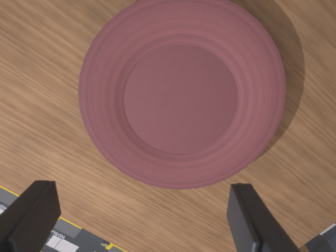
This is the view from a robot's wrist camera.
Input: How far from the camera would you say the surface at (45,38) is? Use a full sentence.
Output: Relative to the camera, the surface at (45,38) sits at a depth of 10.6 inches.
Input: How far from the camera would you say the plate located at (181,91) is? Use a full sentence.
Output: Relative to the camera, the plate located at (181,91) sits at a depth of 11.4 inches.
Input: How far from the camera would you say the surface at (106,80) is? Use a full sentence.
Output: Relative to the camera, the surface at (106,80) sits at a depth of 10.9 inches.
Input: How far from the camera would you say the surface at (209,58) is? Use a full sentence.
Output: Relative to the camera, the surface at (209,58) sits at a depth of 10.8 inches.
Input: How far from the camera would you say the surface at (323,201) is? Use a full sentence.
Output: Relative to the camera, the surface at (323,201) sits at a depth of 14.2 inches.
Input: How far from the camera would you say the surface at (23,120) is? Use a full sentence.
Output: Relative to the camera, the surface at (23,120) sits at a depth of 12.2 inches.
